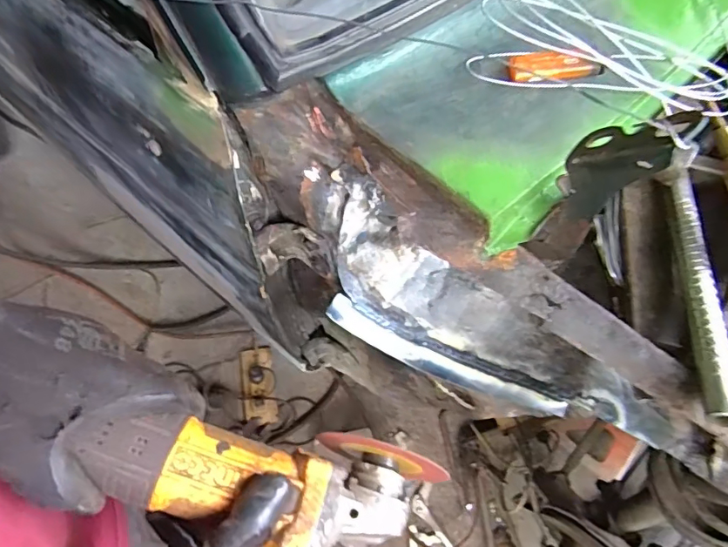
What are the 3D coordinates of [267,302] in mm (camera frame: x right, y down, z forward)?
(-97, 29, 507)

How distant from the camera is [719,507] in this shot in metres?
0.593

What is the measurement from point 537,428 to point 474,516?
0.859 ft

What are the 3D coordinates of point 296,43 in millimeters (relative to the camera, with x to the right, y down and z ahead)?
(-51, -175, 383)

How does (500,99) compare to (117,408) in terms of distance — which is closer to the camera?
(117,408)

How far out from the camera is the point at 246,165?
17.43 inches

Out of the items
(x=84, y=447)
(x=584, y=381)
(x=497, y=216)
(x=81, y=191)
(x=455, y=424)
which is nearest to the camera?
(x=84, y=447)

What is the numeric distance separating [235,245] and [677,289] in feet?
1.248

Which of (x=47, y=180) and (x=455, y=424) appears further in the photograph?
(x=47, y=180)

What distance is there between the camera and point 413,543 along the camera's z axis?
1.207m

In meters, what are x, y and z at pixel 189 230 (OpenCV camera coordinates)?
(-0.179, -0.044, 0.518)

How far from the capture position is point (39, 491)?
284 mm

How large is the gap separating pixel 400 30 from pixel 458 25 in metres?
0.048

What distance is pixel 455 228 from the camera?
1.289ft

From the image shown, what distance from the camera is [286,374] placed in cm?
133.5

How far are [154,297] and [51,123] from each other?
90.9cm

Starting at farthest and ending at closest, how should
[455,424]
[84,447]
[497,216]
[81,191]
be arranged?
[81,191], [455,424], [497,216], [84,447]

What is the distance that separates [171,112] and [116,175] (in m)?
0.197

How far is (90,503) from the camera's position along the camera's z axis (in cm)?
30.7

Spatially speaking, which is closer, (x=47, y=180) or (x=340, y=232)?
(x=340, y=232)

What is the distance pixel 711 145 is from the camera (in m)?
0.495

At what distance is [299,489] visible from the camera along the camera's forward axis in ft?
1.057

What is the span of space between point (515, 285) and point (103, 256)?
142.3 centimetres
